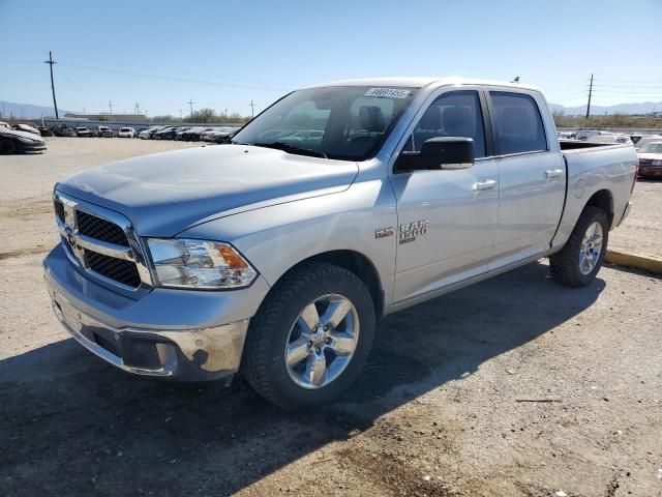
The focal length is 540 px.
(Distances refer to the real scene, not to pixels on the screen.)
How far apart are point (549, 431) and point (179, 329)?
6.90 feet

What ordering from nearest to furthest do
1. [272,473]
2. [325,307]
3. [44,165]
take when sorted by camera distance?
[272,473] < [325,307] < [44,165]

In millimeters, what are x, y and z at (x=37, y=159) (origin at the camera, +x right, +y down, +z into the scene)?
(-11029, -3326, 20188)

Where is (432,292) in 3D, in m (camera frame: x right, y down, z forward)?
(0.71, 0.31, 3.73)

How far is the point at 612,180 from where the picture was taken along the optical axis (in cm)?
539

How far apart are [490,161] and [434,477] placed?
234 cm

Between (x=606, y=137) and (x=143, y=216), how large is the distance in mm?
21245

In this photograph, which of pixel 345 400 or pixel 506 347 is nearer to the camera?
pixel 345 400

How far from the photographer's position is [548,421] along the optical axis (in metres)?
3.10

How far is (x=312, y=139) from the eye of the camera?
370 centimetres

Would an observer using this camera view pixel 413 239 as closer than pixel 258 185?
No

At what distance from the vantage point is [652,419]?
315 cm

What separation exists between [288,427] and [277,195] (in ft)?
4.21

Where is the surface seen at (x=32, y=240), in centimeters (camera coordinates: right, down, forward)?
(-381, -10, 686)

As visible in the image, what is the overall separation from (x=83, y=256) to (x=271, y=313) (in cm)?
113

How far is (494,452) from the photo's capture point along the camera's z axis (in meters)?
2.80

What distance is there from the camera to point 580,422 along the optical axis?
3098mm

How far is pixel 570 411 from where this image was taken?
3.21 meters

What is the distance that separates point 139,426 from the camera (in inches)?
116

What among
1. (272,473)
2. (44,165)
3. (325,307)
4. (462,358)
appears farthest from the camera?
(44,165)

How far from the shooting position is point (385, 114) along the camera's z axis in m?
3.53

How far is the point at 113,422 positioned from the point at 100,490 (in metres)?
0.56
